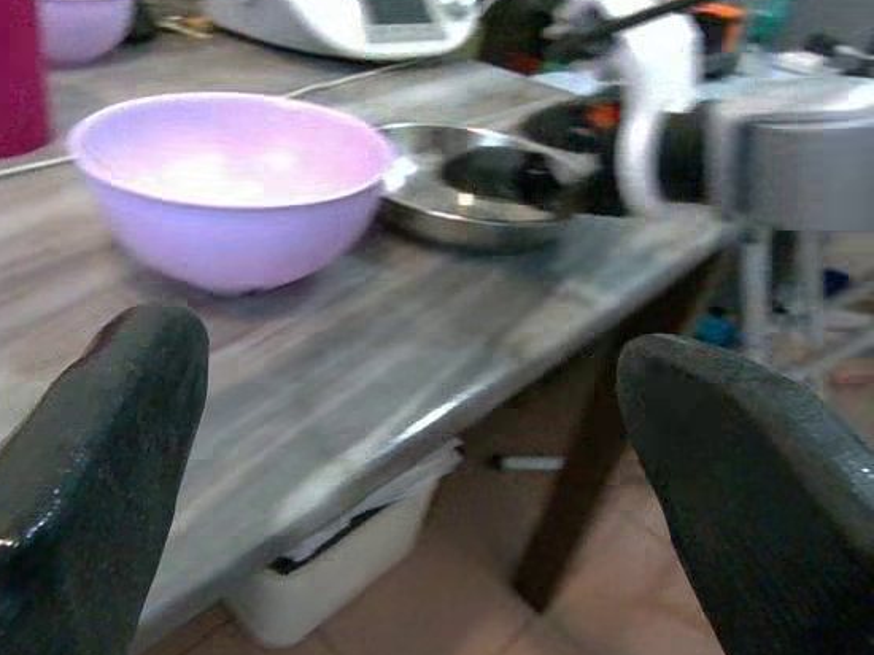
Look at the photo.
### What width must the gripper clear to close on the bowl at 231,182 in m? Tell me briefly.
It measures about 0.120 metres.

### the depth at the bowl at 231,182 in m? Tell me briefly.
0.350 metres, roughly.

